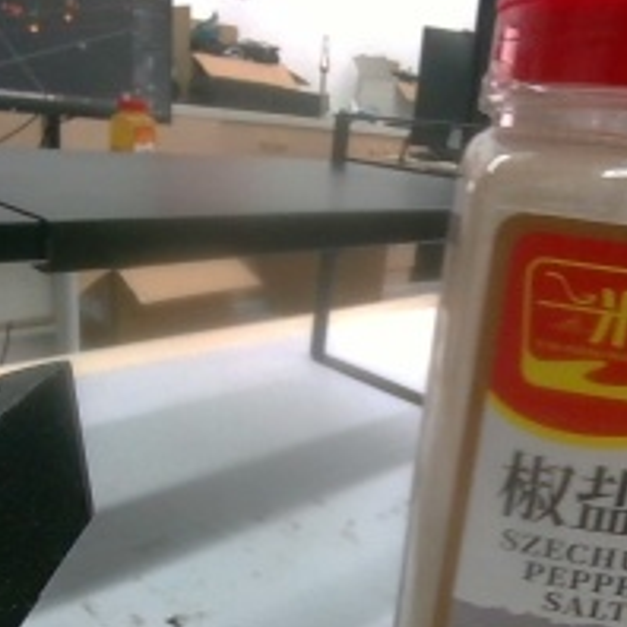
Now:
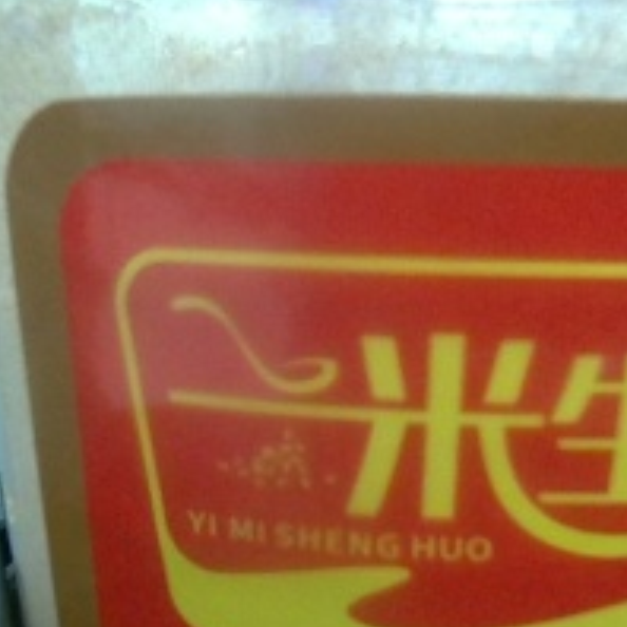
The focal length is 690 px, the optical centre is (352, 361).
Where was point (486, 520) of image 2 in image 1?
moved
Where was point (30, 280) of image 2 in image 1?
moved
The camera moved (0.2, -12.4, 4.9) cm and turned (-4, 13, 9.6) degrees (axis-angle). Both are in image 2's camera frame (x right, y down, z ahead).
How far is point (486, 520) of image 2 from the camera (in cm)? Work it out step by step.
Same point in image 1: it moved, so can't triangulate
Estimated depth ≈ 5.5 cm
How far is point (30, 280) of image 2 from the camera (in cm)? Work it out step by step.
Same point in image 1: it moved, so can't triangulate
Estimated depth ≈ 5.4 cm
